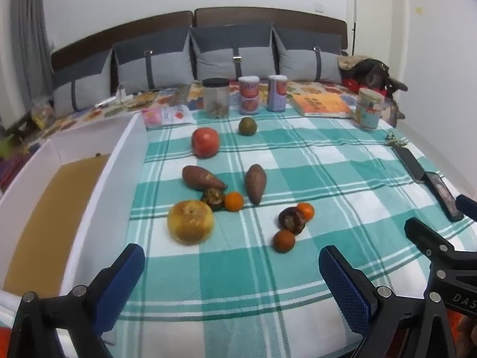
Question: Which way would you flick the big yellow fruit at [190, 221], left or right from the camera's view, to shrink its gap to the dark fruit at [290, 218]?
Answer: Right

Question: For an observer opposite the camera and looking at it, does the dark fruit at [290, 218] appear to the left of the big yellow fruit at [190, 221]?
Answer: Yes

Question: Suppose the image is mirrored top-to-bottom; is the red apple at [205, 139] then positioned higher in it than the big yellow fruit at [190, 221]?
Answer: No

Question: If a background remover erased everything farther away than the nearer of the big yellow fruit at [190, 221] and the red apple at [205, 139], would the big yellow fruit at [190, 221] be erased?
Answer: No

Question: To centre the white box at [101, 136], which direction would be counterproductive to pan, right or left?
Answer: Right

Question: Would the big yellow fruit at [190, 221] lead if the red apple at [205, 139] and the big yellow fruit at [190, 221] got reeled in toward the camera together?
Answer: Yes

